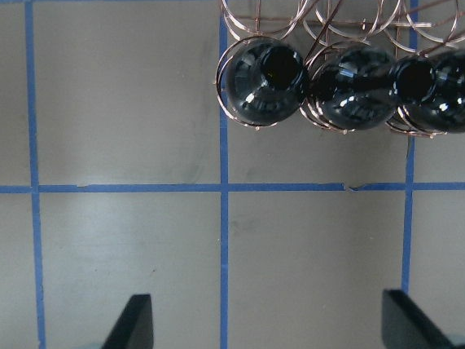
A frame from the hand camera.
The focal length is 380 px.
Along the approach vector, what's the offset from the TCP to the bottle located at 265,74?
7.3 centimetres
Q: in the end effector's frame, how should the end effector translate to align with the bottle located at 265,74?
Right: 0.5 centimetres and up: 10.4 centimetres
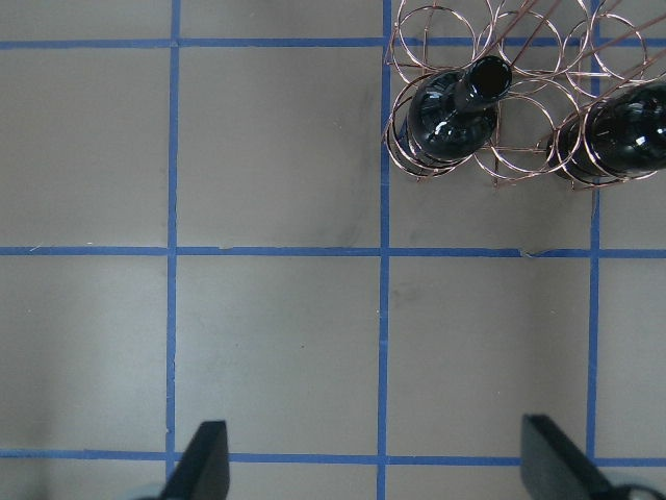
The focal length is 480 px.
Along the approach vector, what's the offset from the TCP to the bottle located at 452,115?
21.0 centimetres
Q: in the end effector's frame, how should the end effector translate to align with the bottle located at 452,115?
Right: 7.4 centimetres and up: 14.0 centimetres
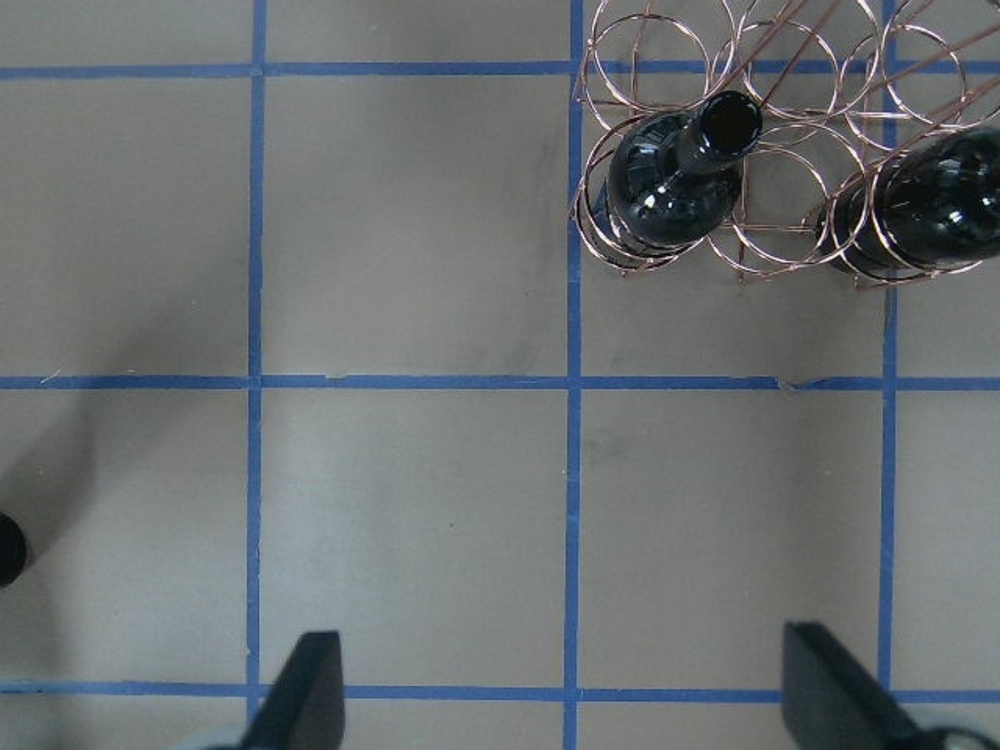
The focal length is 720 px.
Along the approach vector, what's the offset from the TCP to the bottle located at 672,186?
21.4 centimetres
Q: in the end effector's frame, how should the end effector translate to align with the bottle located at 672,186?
Right: 7.2 centimetres and up: 13.4 centimetres
